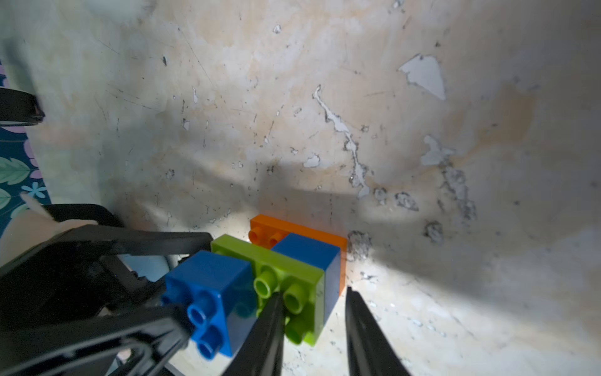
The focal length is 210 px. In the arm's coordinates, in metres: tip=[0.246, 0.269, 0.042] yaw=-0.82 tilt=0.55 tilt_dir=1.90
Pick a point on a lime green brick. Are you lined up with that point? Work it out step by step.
Lime green brick: pixel (280, 273)
Where the gripper would land: (310, 303)
Gap right in the image ≈ -0.012 m
Gap up in the image ≈ 0.014 m
Image right, in the arm's axes = (cos(yaw), sin(yaw)) = (cos(-0.82), sin(-0.82)) = (0.682, -0.731)
Image up, in the arm's axes = (-sin(yaw), cos(yaw)) = (0.731, 0.682)
Move = gap right * image right + gap up * image up = -0.012 * (0.682, -0.731) + 0.014 * (0.731, 0.682) = (0.002, 0.018) m
New position = tip + move = (0.246, 0.269) + (0.002, 0.018) = (0.248, 0.287) m
Distance to move = sqrt(0.002^2 + 0.018^2) = 0.018 m
Lined up (within 0.02 m)? 0.018 < 0.02, so yes
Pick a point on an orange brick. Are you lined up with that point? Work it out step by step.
Orange brick: pixel (270, 230)
Where the gripper would land: (310, 303)
Gap right in the image ≈ -0.039 m
Gap up in the image ≈ 0.015 m
Image right, in the arm's axes = (cos(yaw), sin(yaw)) = (cos(-0.82), sin(-0.82)) = (0.682, -0.731)
Image up, in the arm's axes = (-sin(yaw), cos(yaw)) = (0.731, 0.682)
Move = gap right * image right + gap up * image up = -0.039 * (0.682, -0.731) + 0.015 * (0.731, 0.682) = (-0.016, 0.039) m
New position = tip + move = (0.246, 0.269) + (-0.016, 0.039) = (0.230, 0.308) m
Distance to move = sqrt((-0.016)^2 + 0.039^2) = 0.042 m
Lined up (within 0.02 m)? 0.042 >= 0.02, so no
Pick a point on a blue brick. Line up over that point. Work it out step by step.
Blue brick: pixel (209, 284)
Where the gripper would land: (310, 303)
Gap right in the image ≈ -0.034 m
Gap up in the image ≈ 0.013 m
Image right, in the arm's axes = (cos(yaw), sin(yaw)) = (cos(-0.82), sin(-0.82)) = (0.682, -0.731)
Image up, in the arm's axes = (-sin(yaw), cos(yaw)) = (0.731, 0.682)
Move = gap right * image right + gap up * image up = -0.034 * (0.682, -0.731) + 0.013 * (0.731, 0.682) = (-0.014, 0.034) m
New position = tip + move = (0.246, 0.269) + (-0.014, 0.034) = (0.232, 0.303) m
Distance to move = sqrt((-0.014)^2 + 0.034^2) = 0.037 m
Lined up to begin with (within 0.02 m)? 0.037 >= 0.02, so no
